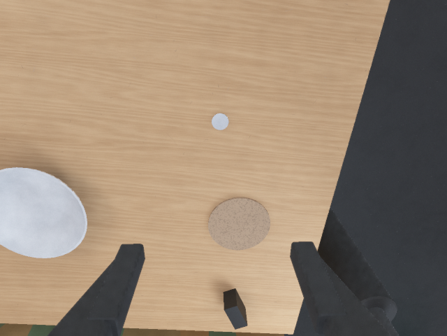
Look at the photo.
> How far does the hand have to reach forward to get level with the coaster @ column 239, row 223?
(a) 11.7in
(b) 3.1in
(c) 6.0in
a
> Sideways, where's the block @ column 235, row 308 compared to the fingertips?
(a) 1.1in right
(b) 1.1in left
a
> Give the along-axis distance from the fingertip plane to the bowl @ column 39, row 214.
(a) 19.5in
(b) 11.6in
b
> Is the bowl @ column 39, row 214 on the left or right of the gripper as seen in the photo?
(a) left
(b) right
a
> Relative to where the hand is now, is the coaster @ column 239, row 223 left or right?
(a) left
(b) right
b
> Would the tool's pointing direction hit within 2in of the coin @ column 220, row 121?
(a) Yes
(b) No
a
